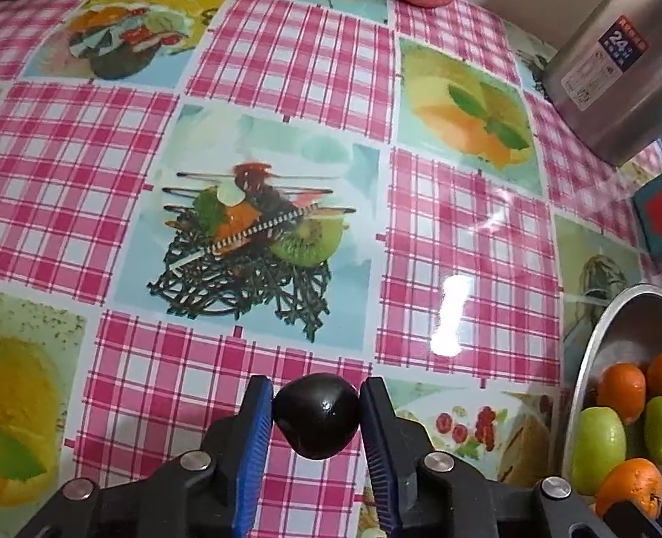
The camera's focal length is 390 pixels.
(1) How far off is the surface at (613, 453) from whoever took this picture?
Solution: 15.3 cm
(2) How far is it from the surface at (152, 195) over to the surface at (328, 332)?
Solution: 10.5 cm
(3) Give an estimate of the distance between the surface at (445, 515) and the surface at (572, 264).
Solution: 22.4 cm
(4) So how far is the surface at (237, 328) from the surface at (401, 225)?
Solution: 9.8 cm
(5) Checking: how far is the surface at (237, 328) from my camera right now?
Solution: 16.2 cm
